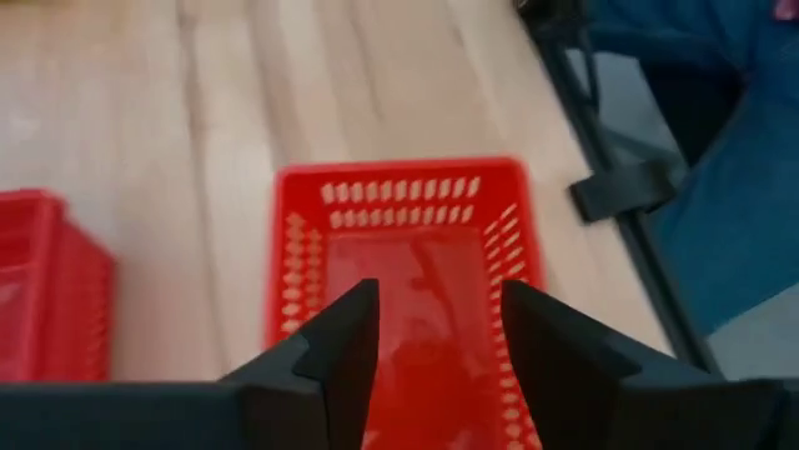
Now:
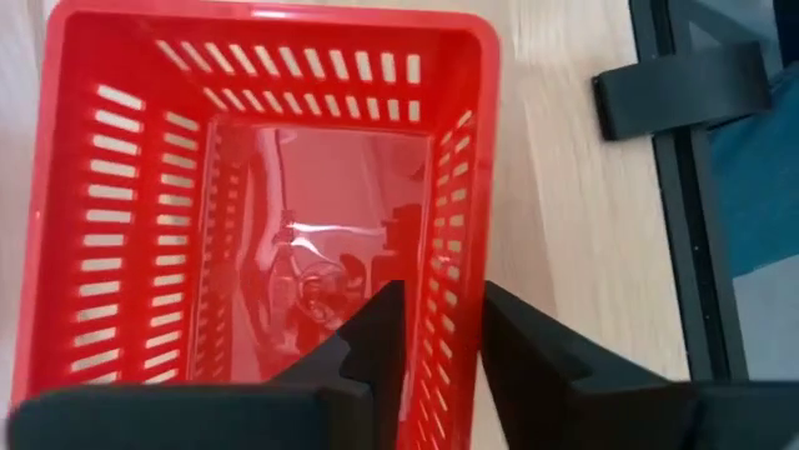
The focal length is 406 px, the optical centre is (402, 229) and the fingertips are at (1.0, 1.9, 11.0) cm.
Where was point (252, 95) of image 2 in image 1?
[364, 214]
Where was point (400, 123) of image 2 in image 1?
[456, 222]
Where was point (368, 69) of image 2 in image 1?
[446, 192]
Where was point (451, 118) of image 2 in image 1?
[495, 213]
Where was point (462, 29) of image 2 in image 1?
[504, 166]
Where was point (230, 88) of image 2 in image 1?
[352, 210]
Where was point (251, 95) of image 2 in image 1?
[363, 214]
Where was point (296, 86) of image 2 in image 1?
[396, 206]
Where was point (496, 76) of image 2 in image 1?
[525, 187]
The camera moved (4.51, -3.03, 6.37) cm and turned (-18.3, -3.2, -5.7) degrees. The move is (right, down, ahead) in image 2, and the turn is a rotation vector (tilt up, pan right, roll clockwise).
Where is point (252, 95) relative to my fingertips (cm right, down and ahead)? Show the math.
In image 1: (364, 214)
Lens distortion: small
Corrected for the turn = (364, 214) rotated by (18.3, 3.2, 5.7) degrees = (394, 75)
Parallax in x = 394 - 252 = 142 px
Pixels from centre = 394 - 402 = -8 px
Depth = (focal length · move right - pixels from centre · move ahead) / parallax = (406 · 4.51 - (-8) · 6.37) / 142 = (1831.06 - (-50.96)) / 142 = 1882.02 / 142 = 13.3 cm
Right of the camera = (x - centre x) · depth / focal length = (252 - 402) · 13.3 / 406 = -4.9 cm
Down from the camera = (y - centre y) · depth / focal length = (95 - 229) · 13.3 / 406 = -4.4 cm
Offset = (right, down, depth) - fingertips = (-4.9, -4.4, 13.3) - (1.0, 1.9, 11.0) = (-5.9, -6.3, 2.3) cm
Would the fingertips close on that exact spot? no
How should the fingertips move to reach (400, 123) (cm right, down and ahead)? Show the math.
In image 1: (456, 222)
Lens distortion: small
Corrected for the turn = (456, 222) rotated by (18.3, 3.2, 5.7) degrees = (490, 94)
Parallax in x = 490 - 400 = 90 px
Pixels from centre = 490 - 402 = 88 px
Depth = (focal length · move right - pixels from centre · move ahead) / parallax = (406 · 4.51 - 88 · 6.37) / 90 = (1831.06 - 560.56) / 90 = 1270.5 / 90 = 14.1 cm
Right of the camera = (x - centre x) · depth / focal length = (400 - 402) · 14.1 / 406 = -0.1 cm
Down from the camera = (y - centre y) · depth / focal length = (123 - 229) · 14.1 / 406 = -3.7 cm
Offset = (right, down, depth) - fingertips = (-0.1, -3.7, 14.1) - (1.0, 1.9, 11.0) = (-1.1, -5.6, 3.1) cm
Would the fingertips close on that exact spot? no
